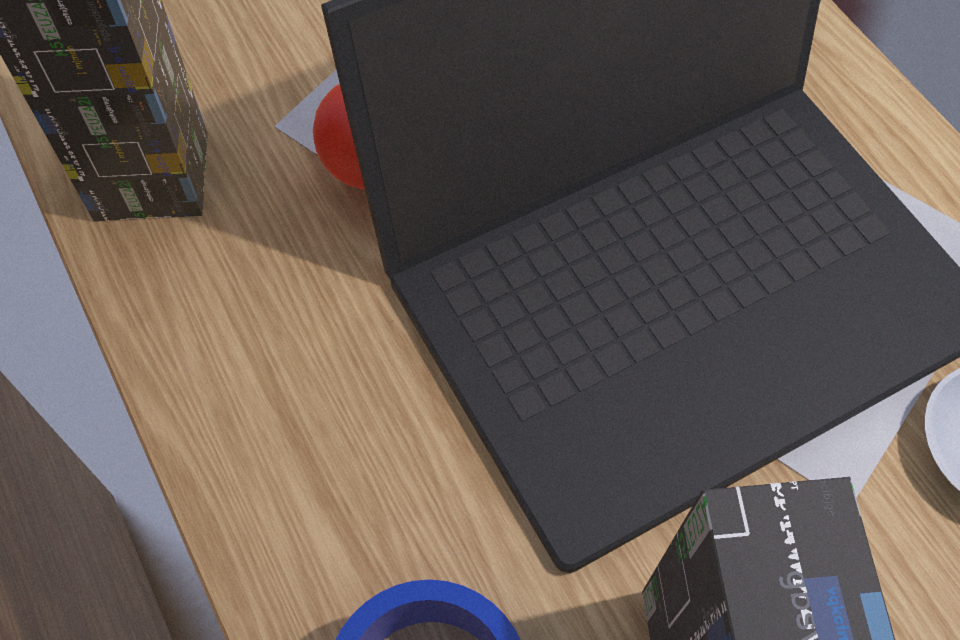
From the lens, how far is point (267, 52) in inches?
28.86

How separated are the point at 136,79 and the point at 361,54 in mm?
130

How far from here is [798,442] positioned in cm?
58.8

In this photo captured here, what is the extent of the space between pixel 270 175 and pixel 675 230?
0.26 meters

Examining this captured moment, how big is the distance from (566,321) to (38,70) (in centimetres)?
31.7

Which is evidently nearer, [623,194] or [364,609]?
[364,609]

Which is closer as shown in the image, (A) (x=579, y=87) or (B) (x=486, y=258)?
(A) (x=579, y=87)

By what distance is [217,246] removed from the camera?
2.157 feet

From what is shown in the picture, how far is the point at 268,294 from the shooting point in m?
0.64

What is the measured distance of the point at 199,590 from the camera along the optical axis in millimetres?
1359

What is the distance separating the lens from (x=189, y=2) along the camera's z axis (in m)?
0.76

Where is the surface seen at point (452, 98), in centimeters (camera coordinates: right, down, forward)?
(-1.5, -11.8, 56.0)

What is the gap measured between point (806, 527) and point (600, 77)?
0.985 feet

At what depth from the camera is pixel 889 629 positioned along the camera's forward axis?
0.39 metres

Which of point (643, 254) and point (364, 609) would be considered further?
point (643, 254)

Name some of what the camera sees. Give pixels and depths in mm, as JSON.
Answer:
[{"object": "laptop", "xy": [633, 243], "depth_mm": 646}]

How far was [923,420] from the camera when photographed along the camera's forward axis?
606mm

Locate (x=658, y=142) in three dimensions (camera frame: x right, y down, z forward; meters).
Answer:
(0.114, -0.113, 0.671)
